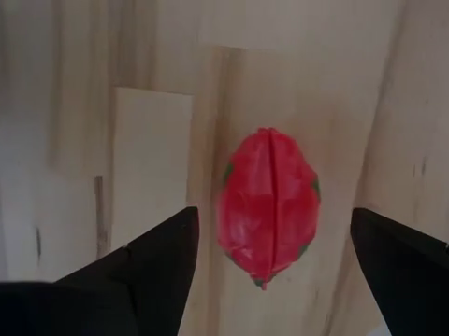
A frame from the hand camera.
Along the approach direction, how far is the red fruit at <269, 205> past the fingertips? 0.8 cm
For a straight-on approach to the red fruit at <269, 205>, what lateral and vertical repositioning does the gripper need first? 0.2 cm to the left; 0.3 cm up
